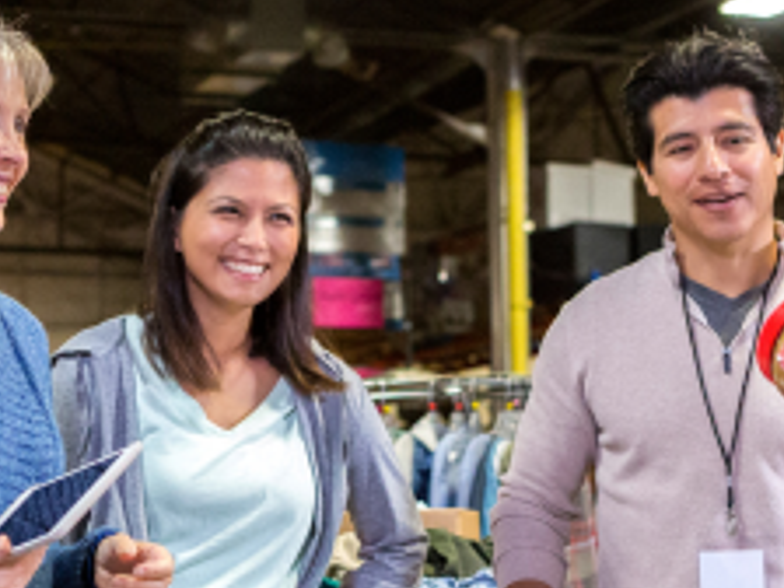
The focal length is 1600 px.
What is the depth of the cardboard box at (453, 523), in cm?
418.0
